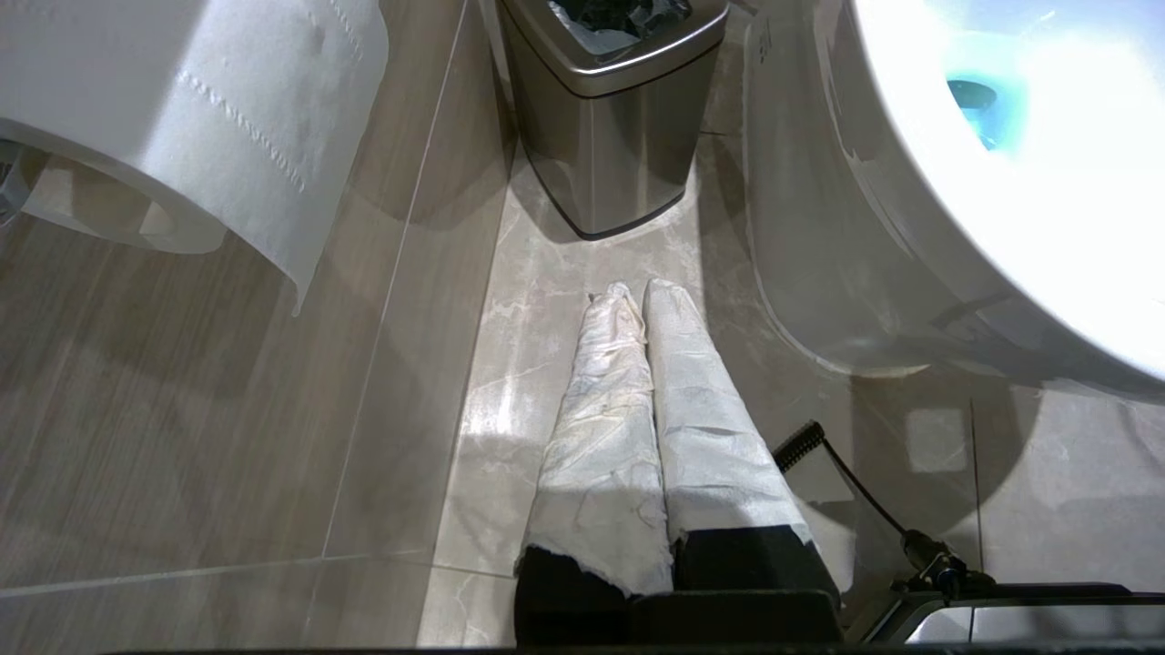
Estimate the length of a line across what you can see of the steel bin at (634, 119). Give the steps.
True size ≈ 21.1 cm
Edge pixels: (517, 119), (702, 119)
Apparent size = 702 − 517 = 185 px
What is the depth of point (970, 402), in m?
0.734
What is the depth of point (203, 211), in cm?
14.1
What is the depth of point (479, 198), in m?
0.719
